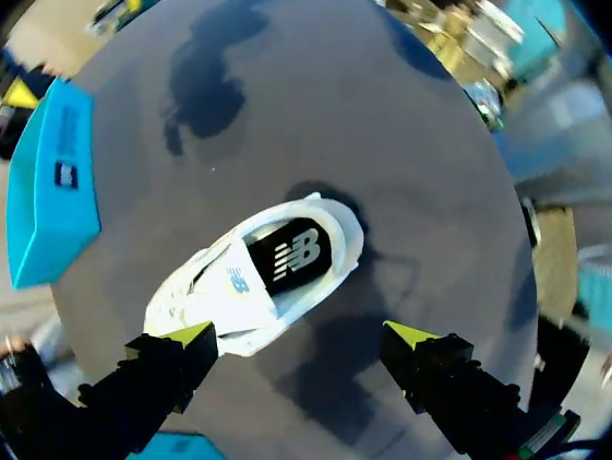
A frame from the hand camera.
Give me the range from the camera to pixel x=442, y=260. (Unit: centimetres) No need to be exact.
25
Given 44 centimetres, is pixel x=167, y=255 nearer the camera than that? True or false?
true
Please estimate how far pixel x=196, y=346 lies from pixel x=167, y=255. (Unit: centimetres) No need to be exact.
24
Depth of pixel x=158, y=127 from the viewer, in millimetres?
281
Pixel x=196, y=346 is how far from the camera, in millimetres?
76
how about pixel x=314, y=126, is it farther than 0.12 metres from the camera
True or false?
true
